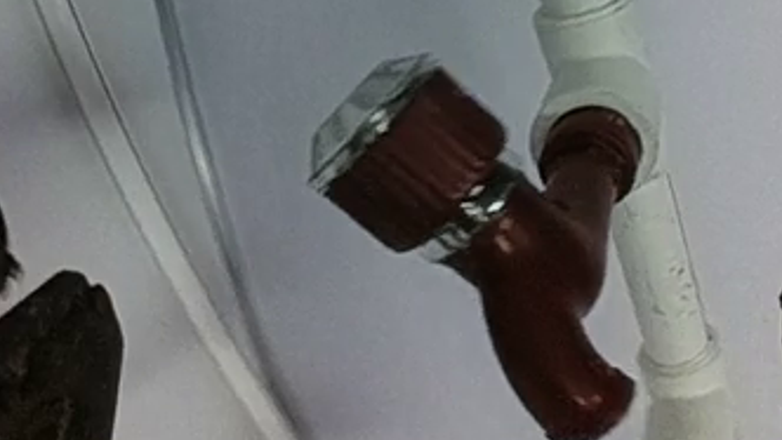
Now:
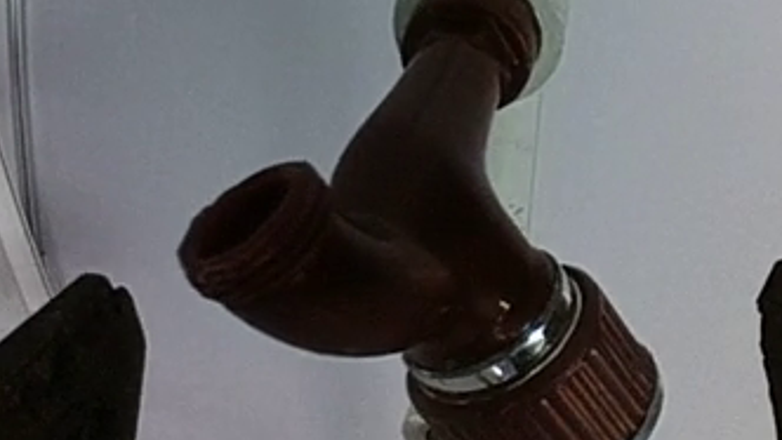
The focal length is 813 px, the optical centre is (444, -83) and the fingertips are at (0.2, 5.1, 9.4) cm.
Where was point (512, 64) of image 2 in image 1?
[621, 165]
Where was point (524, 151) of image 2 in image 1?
[669, 222]
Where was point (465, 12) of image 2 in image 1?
[576, 138]
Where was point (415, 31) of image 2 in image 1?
[547, 161]
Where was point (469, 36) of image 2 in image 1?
[583, 154]
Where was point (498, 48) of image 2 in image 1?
[606, 156]
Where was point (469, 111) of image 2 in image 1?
[594, 211]
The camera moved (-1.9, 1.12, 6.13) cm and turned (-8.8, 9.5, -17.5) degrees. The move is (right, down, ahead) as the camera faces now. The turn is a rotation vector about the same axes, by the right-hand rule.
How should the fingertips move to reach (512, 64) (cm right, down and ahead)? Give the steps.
In image 1: (621, 165)
Lens distortion: small
With the camera's turn undone = (621, 165) rotated by (8.8, -9.5, 17.5) degrees = (422, 52)
Disparity in x = 422 - 512 = -90 px
Pixels from centre = 422 - 444 = -22 px
Depth = (focal length * move right - pixels from centre * move ahead) / disparity = (813 * (-1.9) - (-22) * 6.13) / (-90) = (-1544.7 - (-134.86)) / (-90) = -1409.84 / (-90) = 15.7 cm
Right of the camera = (x - centre x) * depth / focal length = (512 - 444) * 15.7 / 813 = 1.3 cm
Down from the camera = (y - centre y) * depth / focal length = (64 - (-83)) * 15.7 / 813 = 2.8 cm
Offset = (right, down, depth) - fingertips = (1.3, 2.8, 15.7) - (0.2, 5.1, 9.4) = (1.1, -2.3, 6.3) cm
Between the fingers? no
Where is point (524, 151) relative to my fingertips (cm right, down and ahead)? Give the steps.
In image 1: (669, 222)
Lens distortion: too large to triangulate
Depth ≈ 23.1 cm
Right of the camera ≈ 2.3 cm
Down from the camera ≈ 6.9 cm
Offset = (right, down, depth) - fingertips = (2.3, 6.9, 23.1) - (0.2, 5.1, 9.4) = (2.1, 1.8, 13.7) cm
Between the fingers? no
